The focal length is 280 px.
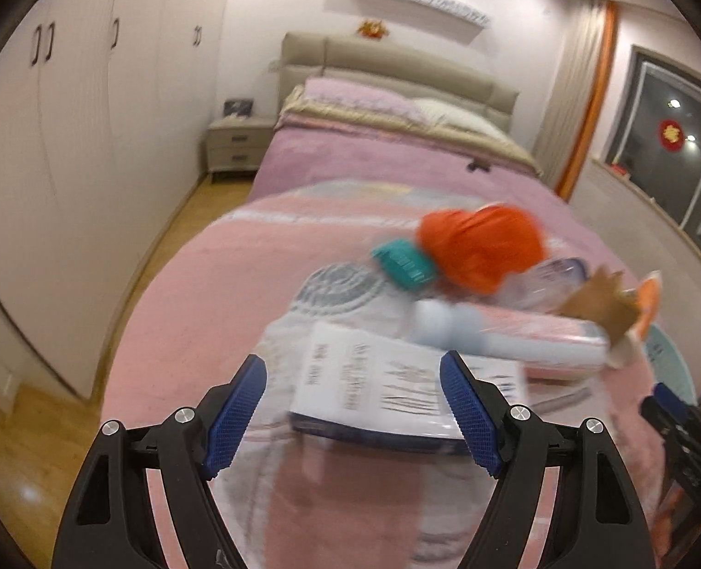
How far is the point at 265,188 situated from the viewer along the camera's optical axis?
0.730 meters

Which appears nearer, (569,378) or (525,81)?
(569,378)

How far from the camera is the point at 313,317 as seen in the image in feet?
0.644

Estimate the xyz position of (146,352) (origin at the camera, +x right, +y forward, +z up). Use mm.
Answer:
(-140, 154, -46)

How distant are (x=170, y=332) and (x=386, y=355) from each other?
0.483 ft

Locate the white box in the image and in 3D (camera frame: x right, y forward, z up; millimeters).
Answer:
[400,385], at (25, 135, -51)

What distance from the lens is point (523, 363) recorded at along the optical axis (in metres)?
0.152

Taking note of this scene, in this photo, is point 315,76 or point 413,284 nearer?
point 413,284

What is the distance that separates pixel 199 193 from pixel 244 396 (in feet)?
6.392

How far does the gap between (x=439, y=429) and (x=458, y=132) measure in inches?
66.79

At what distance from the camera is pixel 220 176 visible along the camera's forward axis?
1.802m

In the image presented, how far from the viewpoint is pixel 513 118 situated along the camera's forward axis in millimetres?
1913

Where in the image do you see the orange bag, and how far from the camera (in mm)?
(483,247), 180 mm

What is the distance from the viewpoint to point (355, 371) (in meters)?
0.134

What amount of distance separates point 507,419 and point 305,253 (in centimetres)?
20.3

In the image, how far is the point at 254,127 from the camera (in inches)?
61.85

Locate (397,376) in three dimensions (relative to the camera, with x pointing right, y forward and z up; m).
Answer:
(0.024, 0.137, -0.047)

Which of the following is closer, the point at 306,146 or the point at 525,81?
the point at 306,146

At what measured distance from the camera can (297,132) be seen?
119.4cm
